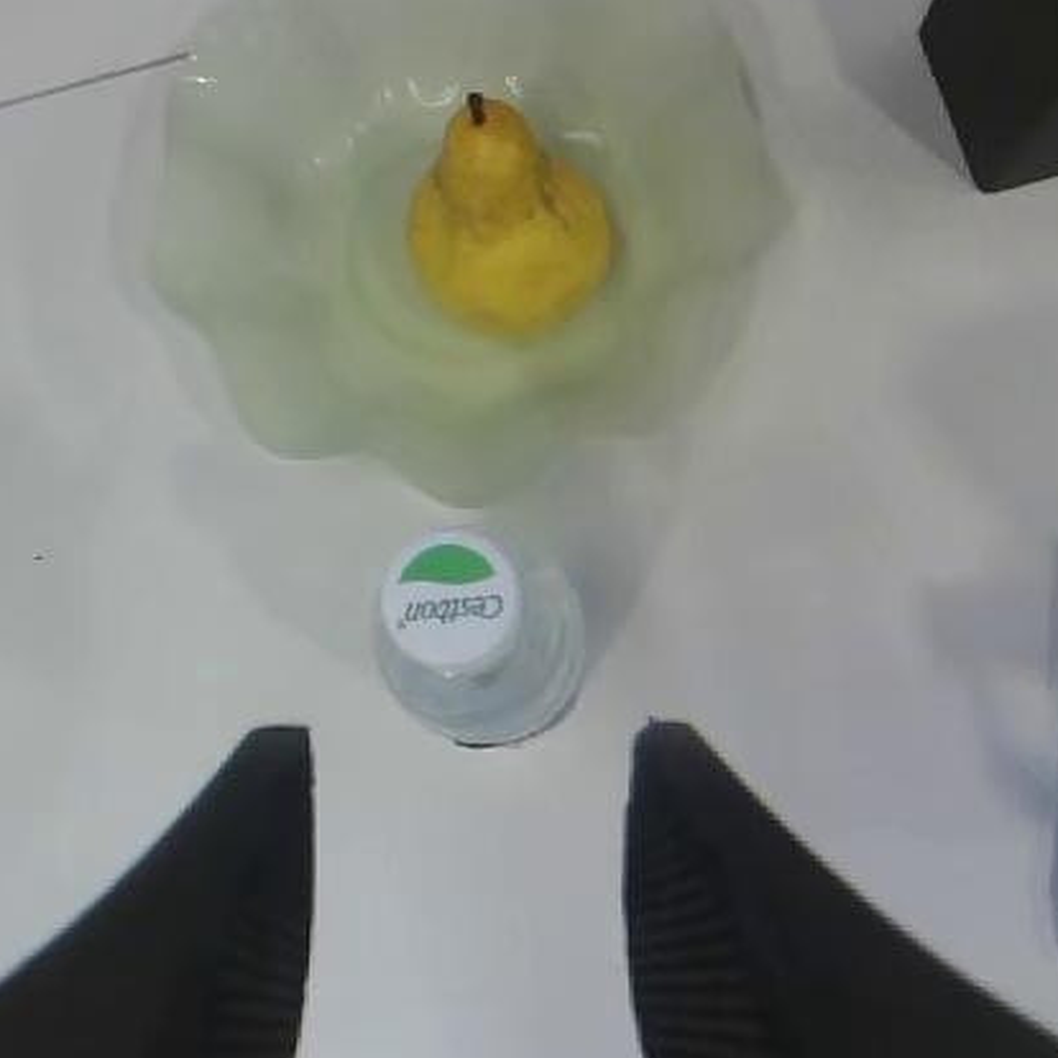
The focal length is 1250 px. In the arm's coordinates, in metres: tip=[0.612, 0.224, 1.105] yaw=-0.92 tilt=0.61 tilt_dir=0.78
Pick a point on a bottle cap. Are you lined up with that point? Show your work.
Bottle cap: pixel (456, 606)
Where the gripper would land, going straight down: (532, 795)
Gap right in the picture ≈ -0.014 m
Gap up in the picture ≈ 0.041 m
Picture right, in the arm's axes = (cos(yaw), sin(yaw)) = (cos(-0.92), sin(-0.92)) = (0.606, -0.796)
Picture up, in the arm's axes = (-sin(yaw), cos(yaw)) = (0.796, 0.606)
Move = gap right × picture right + gap up × picture up = -0.014 × (0.606, -0.796) + 0.041 × (0.796, 0.606) = (0.024, 0.036) m
Goal = tip + move = (0.612, 0.224) + (0.024, 0.036) = (0.636, 0.260) m
Distance to move = √(0.024² + 0.036²) = 0.043 m
Lined up (within 0.02 m)? 0.043 ≥ 0.02, so no
